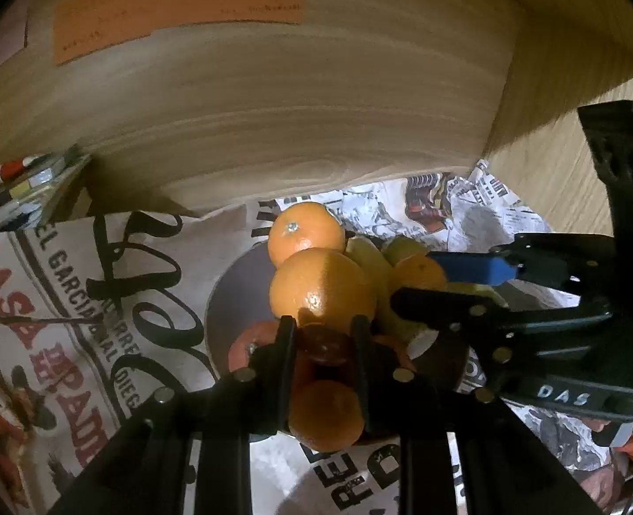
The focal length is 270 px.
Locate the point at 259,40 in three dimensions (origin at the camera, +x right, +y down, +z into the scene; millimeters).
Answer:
(-46, -169, 158)

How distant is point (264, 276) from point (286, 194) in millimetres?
100

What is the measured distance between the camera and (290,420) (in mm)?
108

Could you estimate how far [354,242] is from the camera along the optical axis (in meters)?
0.223

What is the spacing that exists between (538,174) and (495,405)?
1.204ft

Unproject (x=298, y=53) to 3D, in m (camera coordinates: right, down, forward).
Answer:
(-0.016, -0.169, 0.177)

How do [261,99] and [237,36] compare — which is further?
[261,99]

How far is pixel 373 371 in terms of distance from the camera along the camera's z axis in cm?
8.2

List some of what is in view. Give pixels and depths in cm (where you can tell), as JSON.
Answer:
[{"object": "printed paper bag", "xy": [83, 301]}, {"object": "big orange", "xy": [321, 286], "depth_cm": 14.3}, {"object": "dark bowl", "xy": [233, 306], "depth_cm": 19.1}, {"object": "wooden back wall", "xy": [281, 125], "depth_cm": 22.2}, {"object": "dark red fruit", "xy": [325, 343], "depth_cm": 12.3}]

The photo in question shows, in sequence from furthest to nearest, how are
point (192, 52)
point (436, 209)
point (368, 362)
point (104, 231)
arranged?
point (436, 209) → point (192, 52) → point (104, 231) → point (368, 362)

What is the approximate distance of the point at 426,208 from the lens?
13.34 inches

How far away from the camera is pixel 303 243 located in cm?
19.7

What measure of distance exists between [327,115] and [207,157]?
0.118 meters

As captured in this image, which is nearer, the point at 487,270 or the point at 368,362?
the point at 368,362

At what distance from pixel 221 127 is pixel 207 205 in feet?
0.258

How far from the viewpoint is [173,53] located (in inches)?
5.37

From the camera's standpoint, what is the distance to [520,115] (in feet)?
0.858

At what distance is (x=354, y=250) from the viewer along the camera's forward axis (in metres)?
0.214
